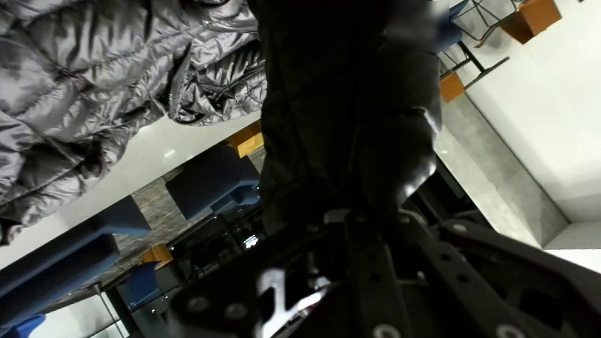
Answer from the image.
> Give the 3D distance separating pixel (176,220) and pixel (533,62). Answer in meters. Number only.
5.05
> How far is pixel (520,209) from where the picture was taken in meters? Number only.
4.91
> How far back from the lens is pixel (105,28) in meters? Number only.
0.28
